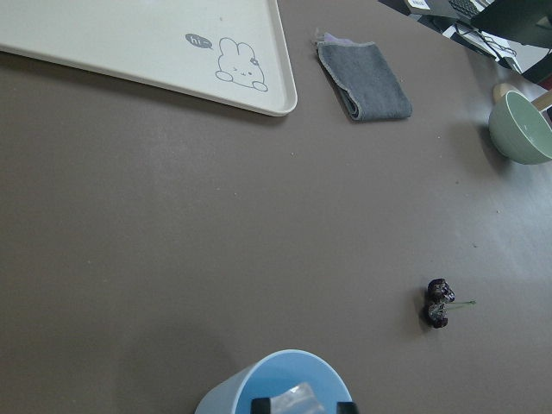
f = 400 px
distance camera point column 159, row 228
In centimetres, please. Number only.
30
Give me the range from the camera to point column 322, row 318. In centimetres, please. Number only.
34
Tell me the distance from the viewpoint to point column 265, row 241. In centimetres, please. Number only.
34
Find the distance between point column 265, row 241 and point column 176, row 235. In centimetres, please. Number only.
8
